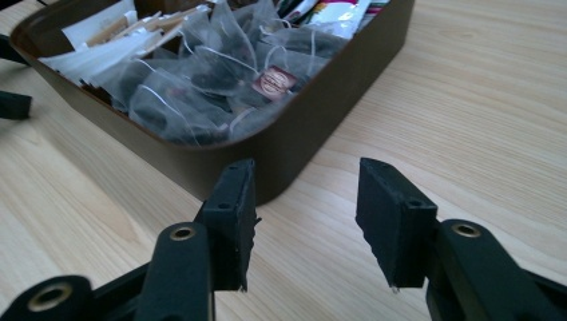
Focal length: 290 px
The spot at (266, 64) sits 180 mm from the camera.
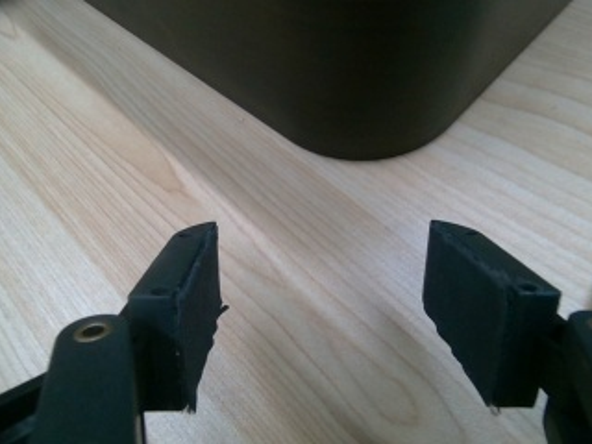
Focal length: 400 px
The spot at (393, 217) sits 137 mm from the camera.
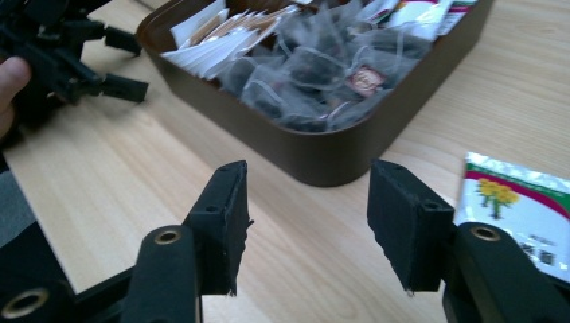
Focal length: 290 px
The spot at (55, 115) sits 332 mm from the camera.
